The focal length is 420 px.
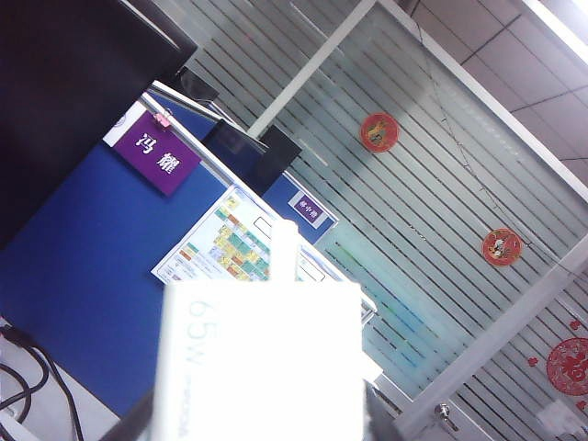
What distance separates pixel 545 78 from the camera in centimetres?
253.6

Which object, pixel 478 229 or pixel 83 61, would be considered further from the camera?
pixel 478 229

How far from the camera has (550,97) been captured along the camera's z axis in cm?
262.9

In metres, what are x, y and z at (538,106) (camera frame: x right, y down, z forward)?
(1.564, -0.763, 2.768)

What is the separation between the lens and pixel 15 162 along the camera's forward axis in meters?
0.381

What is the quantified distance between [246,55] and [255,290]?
2.019m

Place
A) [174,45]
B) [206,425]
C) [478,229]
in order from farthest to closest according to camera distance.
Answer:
[478,229] > [174,45] > [206,425]

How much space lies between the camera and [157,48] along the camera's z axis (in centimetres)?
42.8

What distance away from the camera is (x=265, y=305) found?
8.7 cm

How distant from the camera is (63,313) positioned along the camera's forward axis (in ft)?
2.351

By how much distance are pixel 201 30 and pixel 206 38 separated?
0.127 feet

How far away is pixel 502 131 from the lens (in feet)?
5.958

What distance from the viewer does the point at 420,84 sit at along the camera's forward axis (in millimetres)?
1828

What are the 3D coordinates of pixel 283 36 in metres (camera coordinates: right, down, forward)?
(-0.084, -0.849, 1.917)

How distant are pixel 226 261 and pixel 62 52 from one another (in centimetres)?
40.5

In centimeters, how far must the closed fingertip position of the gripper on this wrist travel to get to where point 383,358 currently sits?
197.0

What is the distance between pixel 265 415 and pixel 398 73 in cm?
192.4

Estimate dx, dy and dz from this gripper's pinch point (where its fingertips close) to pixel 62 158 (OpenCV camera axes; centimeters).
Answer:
(-24.0, -10.4, 34.1)

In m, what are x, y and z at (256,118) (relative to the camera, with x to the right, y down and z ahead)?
(-0.211, -0.487, 1.957)

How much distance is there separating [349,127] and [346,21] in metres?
0.447

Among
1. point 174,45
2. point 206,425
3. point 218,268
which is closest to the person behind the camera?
point 206,425

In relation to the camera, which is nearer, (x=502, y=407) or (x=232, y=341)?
(x=232, y=341)

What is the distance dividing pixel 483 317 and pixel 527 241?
1.277ft

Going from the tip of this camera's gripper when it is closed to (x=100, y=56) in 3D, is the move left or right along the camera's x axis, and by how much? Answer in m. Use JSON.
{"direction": "left", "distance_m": 0.173}

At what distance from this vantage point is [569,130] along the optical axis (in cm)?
271.8

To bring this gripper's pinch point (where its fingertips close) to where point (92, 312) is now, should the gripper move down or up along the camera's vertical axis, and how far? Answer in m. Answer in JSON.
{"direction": "down", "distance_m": 0.117}
